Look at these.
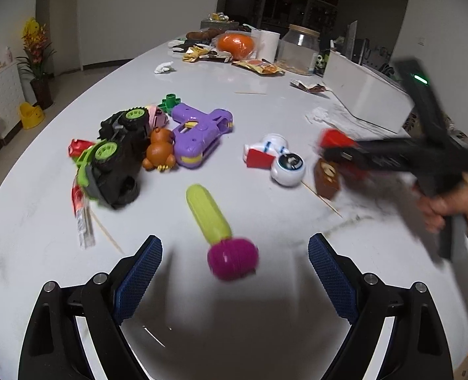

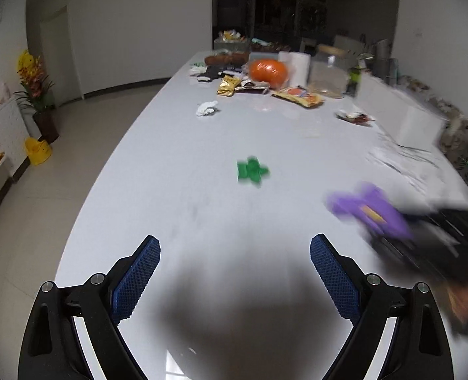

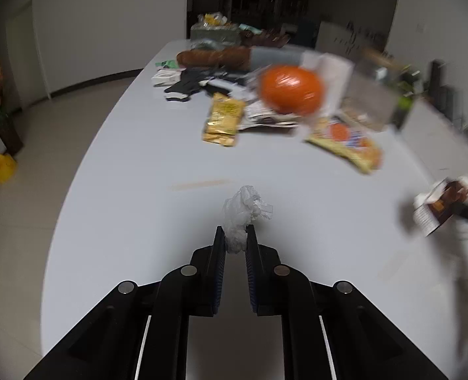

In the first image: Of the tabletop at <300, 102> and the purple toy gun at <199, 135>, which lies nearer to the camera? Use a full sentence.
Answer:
Of the purple toy gun at <199, 135> and the tabletop at <300, 102>, the one nearer the lens is the purple toy gun.
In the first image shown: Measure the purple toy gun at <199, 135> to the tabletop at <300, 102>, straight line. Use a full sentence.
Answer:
The direct distance between the purple toy gun at <199, 135> and the tabletop at <300, 102> works out to 248mm.
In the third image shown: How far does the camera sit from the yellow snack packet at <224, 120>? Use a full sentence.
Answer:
The z-distance from the camera to the yellow snack packet at <224, 120> is 233mm.
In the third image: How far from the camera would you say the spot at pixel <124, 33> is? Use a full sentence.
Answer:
The estimated depth of the spot at pixel <124, 33> from the camera is 1731mm.
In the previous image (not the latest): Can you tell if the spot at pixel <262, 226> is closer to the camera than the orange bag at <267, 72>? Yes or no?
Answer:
Yes.
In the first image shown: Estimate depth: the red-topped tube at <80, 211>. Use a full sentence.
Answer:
The depth of the red-topped tube at <80, 211> is 134mm.
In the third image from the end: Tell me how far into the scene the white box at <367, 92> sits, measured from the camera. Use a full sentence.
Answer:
In camera coordinates, the white box at <367, 92> has a depth of 299mm.
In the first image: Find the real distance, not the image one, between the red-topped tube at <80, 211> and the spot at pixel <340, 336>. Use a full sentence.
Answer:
distance from the red-topped tube at <80, 211> to the spot at pixel <340, 336> is roughly 225mm
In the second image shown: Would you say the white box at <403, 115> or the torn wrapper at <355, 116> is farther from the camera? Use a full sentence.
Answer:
Depth comparison of the white box at <403, 115> and the torn wrapper at <355, 116>: the farther is the torn wrapper.
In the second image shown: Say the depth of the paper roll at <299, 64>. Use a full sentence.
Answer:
By my estimate, the paper roll at <299, 64> is 464mm from the camera.
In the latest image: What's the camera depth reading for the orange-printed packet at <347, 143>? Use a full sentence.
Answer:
Along the camera's viewing axis, the orange-printed packet at <347, 143> is 242mm out.
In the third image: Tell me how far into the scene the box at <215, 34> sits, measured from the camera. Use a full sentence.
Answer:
From the lens, the box at <215, 34> is about 440mm away.
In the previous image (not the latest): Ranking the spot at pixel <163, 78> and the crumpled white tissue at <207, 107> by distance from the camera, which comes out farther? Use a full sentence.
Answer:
In terms of distance to the camera, between the spot at pixel <163, 78> and the crumpled white tissue at <207, 107> the larger belongs to the spot at pixel <163, 78>.
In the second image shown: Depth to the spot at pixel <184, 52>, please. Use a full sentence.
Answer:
The camera sees the spot at pixel <184, 52> at a depth of 2383mm.
